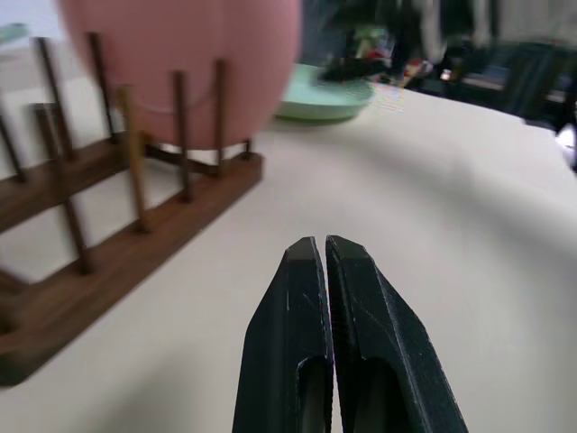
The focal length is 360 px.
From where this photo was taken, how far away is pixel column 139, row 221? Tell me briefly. Along the camera's viewing axis, pixel column 139, row 221 is 190 mm out.
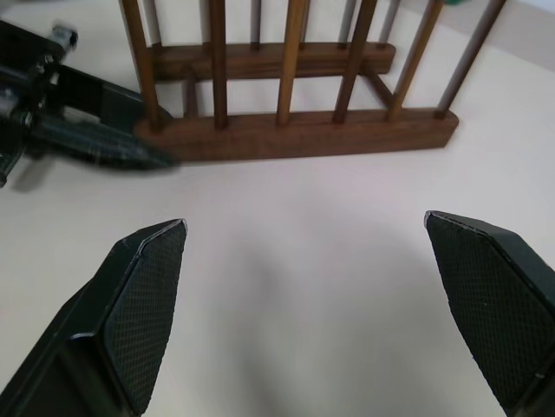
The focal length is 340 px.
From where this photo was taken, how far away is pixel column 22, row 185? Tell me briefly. Along the camera's viewing axis, pixel column 22, row 185 is 188 mm out.
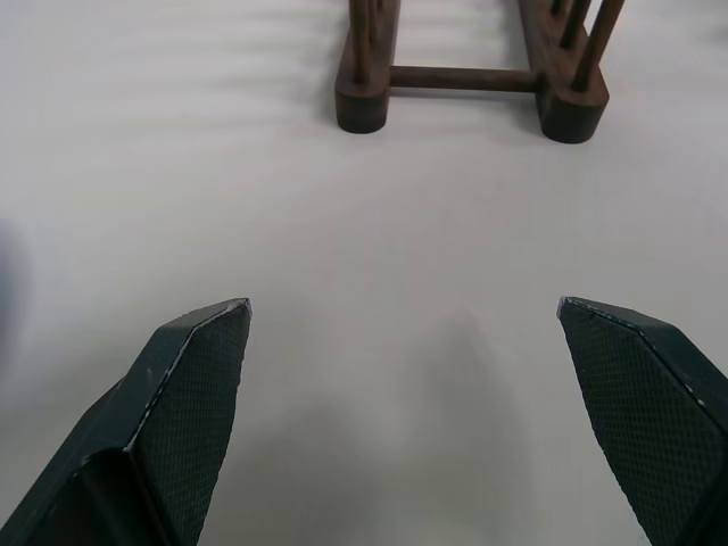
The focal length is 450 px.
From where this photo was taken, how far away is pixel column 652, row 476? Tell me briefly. Along the camera's viewing axis, pixel column 652, row 476 is 70 mm out.
